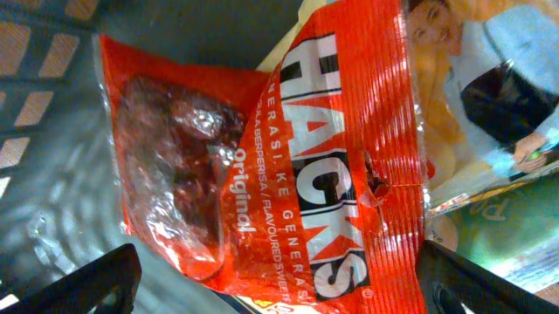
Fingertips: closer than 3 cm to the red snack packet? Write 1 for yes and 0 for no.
1
